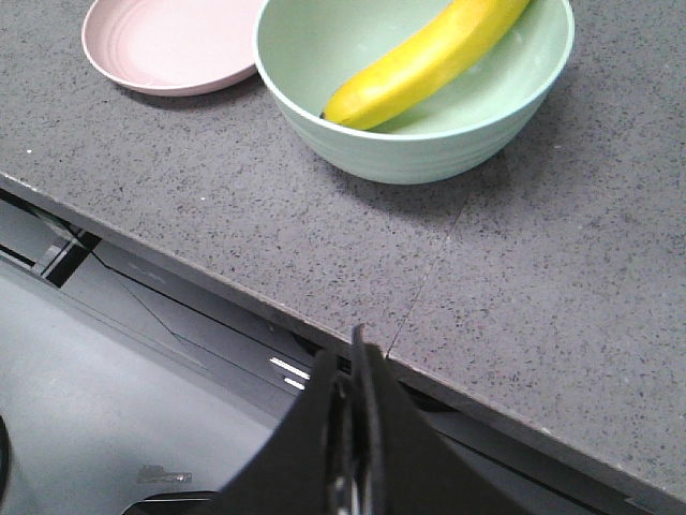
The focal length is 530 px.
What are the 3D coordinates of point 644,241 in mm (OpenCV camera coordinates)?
(197, -2, 343)

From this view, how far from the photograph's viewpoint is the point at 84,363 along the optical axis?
52.43 inches

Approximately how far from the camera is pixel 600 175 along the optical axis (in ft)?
1.223

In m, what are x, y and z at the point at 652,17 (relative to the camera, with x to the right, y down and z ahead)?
(0.265, -0.193, 0.452)

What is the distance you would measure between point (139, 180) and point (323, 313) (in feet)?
0.608

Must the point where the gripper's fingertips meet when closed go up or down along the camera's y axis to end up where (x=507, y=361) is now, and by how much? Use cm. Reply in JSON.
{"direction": "down", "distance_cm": 3.6}

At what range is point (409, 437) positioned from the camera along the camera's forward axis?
7.8 centimetres

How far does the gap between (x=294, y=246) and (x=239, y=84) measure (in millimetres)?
173

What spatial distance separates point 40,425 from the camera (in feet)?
4.144

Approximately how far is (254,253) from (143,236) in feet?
0.278

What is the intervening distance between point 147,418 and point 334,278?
3.516 ft

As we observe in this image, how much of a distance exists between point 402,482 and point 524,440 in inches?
10.98

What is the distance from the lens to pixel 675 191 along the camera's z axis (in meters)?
0.361

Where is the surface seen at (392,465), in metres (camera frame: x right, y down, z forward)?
(0.007, 0.029, 0.071)

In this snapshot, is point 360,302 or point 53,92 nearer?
point 360,302

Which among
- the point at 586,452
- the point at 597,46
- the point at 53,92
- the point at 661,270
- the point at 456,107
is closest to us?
the point at 586,452

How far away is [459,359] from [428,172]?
11.3 cm

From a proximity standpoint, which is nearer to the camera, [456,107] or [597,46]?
[456,107]

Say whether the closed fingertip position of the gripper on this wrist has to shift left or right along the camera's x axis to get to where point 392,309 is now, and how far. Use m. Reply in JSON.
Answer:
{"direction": "right", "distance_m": 0.031}

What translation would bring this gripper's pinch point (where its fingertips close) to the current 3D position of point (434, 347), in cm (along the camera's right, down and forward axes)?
(5.5, 3.0, 20.4)

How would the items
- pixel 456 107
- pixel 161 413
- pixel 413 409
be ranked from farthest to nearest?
pixel 161 413
pixel 456 107
pixel 413 409

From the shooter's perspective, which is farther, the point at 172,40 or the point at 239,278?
the point at 172,40

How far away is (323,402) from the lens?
0.291 feet

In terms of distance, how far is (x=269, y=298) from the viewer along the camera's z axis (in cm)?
34.7

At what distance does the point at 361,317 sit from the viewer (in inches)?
13.18

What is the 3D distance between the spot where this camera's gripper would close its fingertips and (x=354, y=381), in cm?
2.0

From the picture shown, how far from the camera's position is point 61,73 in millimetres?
481
